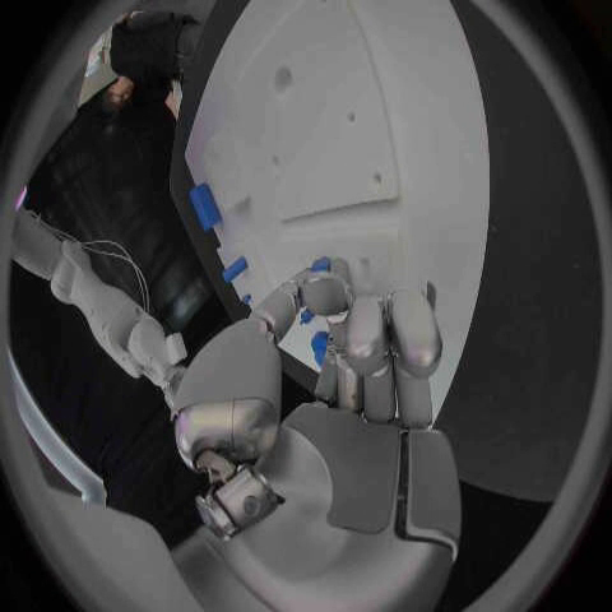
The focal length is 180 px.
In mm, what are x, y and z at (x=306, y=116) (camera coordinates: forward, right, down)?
(89, -2, -100)

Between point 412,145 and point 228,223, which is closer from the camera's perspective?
point 412,145

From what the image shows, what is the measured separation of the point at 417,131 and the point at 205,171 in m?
0.281

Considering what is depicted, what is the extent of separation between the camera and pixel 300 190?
0.124 m

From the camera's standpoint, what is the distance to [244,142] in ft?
0.446

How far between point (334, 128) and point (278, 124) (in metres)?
0.050

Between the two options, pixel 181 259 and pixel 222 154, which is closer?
pixel 222 154

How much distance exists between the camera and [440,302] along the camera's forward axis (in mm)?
104

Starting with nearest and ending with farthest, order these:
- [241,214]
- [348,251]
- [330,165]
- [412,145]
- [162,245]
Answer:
[412,145] → [330,165] → [348,251] → [241,214] → [162,245]

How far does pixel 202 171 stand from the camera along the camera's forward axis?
0.218 meters

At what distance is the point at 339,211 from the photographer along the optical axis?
0.401 feet

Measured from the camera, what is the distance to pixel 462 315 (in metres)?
0.096

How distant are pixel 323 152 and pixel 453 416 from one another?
10.11 inches

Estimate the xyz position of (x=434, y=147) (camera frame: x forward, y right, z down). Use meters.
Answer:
(0.063, 0.066, -0.067)

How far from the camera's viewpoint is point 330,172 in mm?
101

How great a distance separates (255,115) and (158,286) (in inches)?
40.15

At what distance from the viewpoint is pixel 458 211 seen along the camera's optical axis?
7.0 cm

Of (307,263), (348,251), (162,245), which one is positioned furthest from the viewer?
(162,245)

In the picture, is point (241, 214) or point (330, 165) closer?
point (330, 165)

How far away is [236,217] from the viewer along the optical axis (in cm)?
22.1

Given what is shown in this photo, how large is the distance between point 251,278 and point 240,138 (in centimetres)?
16.1

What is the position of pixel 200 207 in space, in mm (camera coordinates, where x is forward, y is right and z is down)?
(222, -169, -123)

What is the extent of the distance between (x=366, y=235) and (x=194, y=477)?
1061 mm
